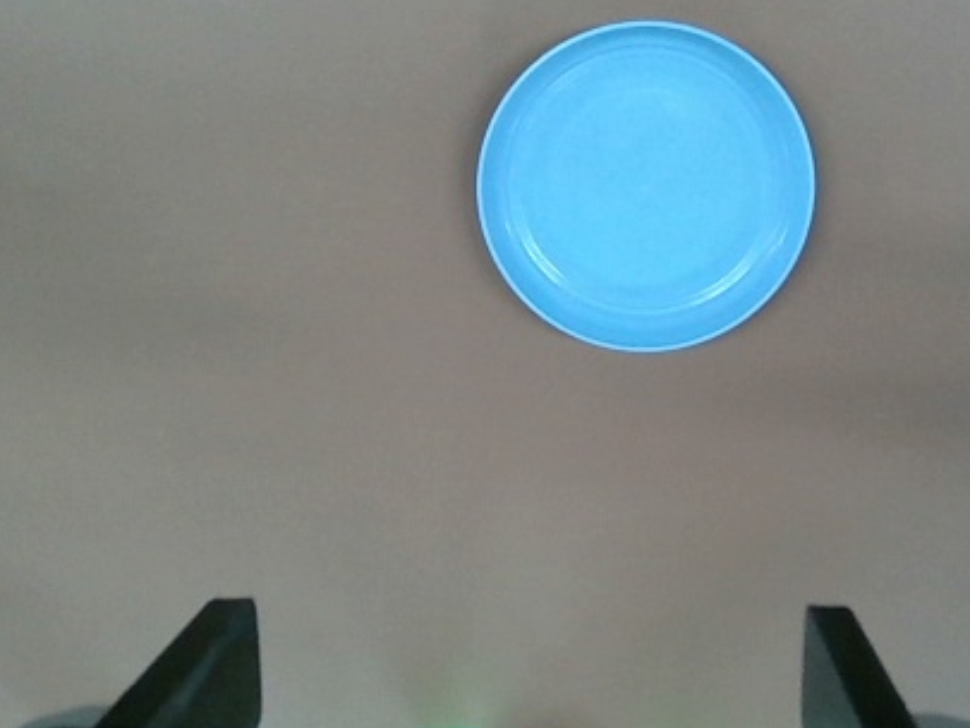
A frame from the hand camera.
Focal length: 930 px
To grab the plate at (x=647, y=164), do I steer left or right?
It's right for the plate at (x=647, y=164).
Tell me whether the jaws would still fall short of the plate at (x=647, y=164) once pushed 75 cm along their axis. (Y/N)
N.
